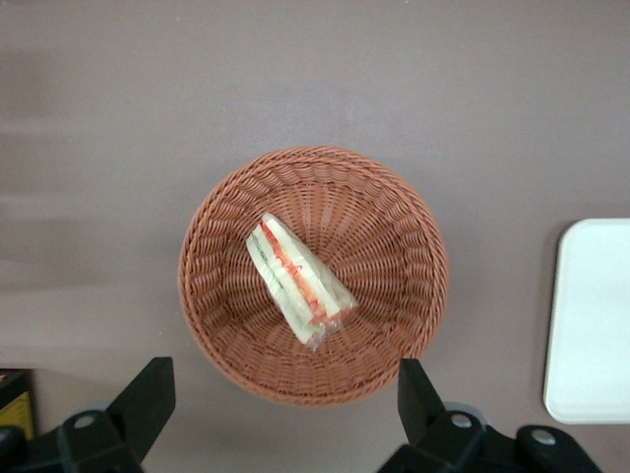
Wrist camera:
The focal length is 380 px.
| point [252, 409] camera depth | 50.1 centimetres |
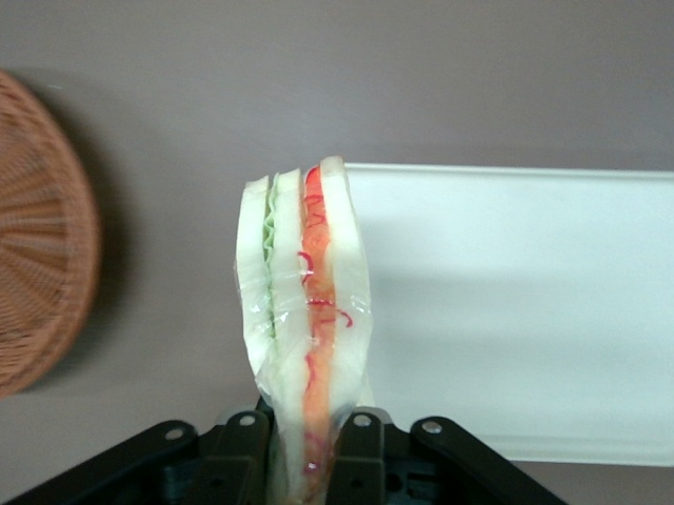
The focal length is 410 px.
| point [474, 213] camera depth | 35.4 centimetres |
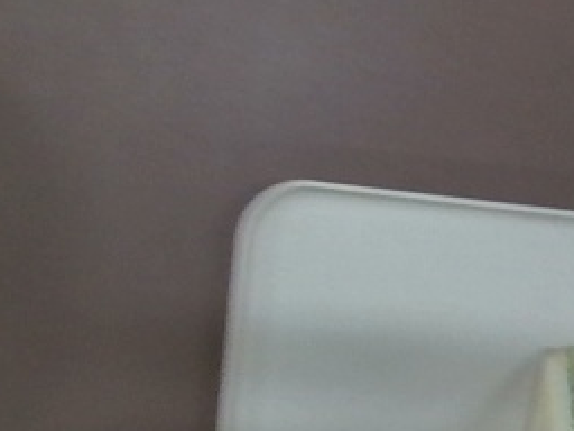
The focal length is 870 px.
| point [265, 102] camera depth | 45.3 centimetres |
